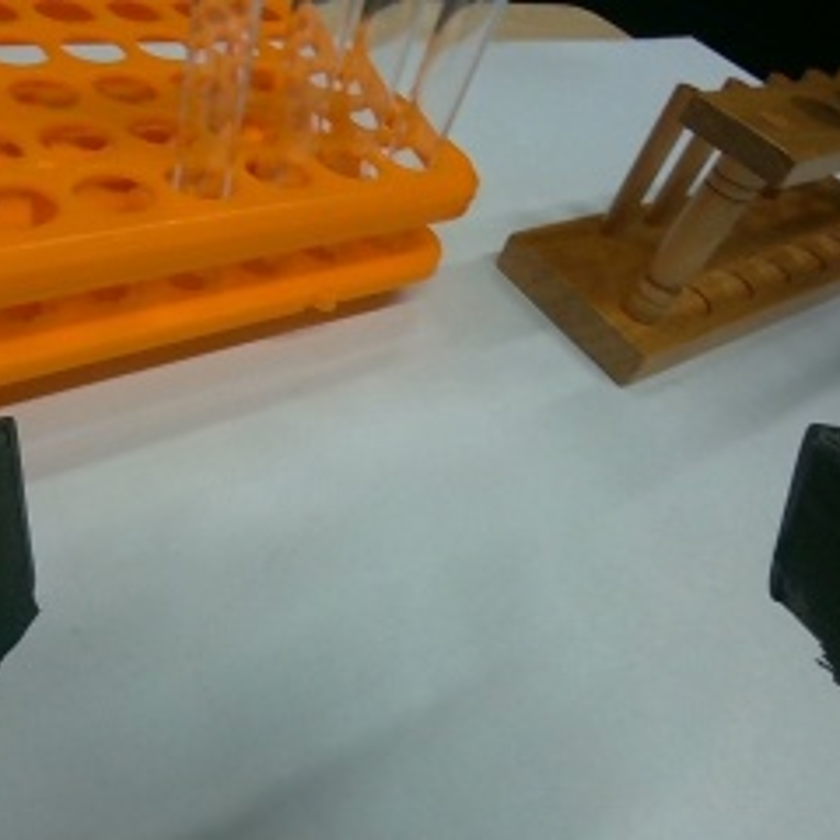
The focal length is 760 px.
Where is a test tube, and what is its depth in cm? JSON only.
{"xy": [229, 71], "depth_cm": 16.9}
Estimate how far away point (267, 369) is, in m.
0.22
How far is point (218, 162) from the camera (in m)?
0.18
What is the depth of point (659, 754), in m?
0.17
